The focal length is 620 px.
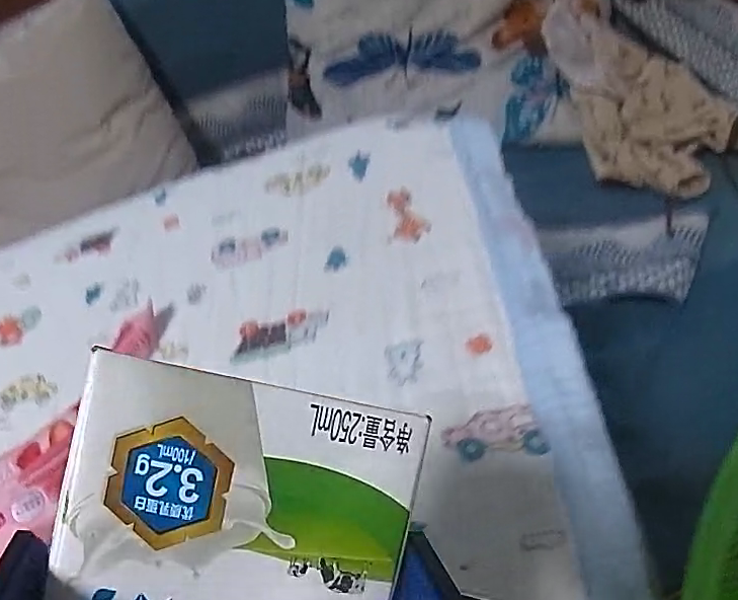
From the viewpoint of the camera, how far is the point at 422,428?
0.115 metres

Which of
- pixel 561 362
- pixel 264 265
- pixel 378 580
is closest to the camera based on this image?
pixel 378 580

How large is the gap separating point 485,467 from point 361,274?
0.149 metres

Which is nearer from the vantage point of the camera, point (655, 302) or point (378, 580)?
point (378, 580)

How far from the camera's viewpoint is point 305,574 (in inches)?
4.00

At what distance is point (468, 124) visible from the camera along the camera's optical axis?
46.6 centimetres

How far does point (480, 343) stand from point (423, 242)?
8.7 centimetres

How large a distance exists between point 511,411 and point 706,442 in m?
0.396

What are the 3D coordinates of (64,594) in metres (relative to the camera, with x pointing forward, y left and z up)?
(0.091, 0.052, -0.051)

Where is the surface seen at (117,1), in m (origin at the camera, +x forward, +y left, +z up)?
(1.006, 0.429, 0.574)

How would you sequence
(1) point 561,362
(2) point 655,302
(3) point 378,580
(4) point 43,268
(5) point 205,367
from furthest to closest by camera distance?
(2) point 655,302 → (4) point 43,268 → (5) point 205,367 → (1) point 561,362 → (3) point 378,580

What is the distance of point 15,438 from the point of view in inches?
13.23

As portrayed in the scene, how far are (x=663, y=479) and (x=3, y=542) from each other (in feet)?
1.824

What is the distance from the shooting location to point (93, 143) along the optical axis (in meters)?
0.994

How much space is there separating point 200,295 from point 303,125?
73.3 centimetres

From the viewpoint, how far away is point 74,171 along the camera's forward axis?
992 mm

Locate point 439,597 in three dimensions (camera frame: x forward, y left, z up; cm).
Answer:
(9.4, -1.4, -4.8)

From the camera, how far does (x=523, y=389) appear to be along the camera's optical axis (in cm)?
29.7

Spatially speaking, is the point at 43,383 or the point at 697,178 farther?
the point at 697,178

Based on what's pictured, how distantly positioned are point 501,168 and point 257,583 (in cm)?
37.6

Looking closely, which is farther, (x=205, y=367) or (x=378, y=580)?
(x=205, y=367)

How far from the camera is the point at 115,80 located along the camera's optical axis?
1001 mm

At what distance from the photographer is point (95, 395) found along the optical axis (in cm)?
10.1
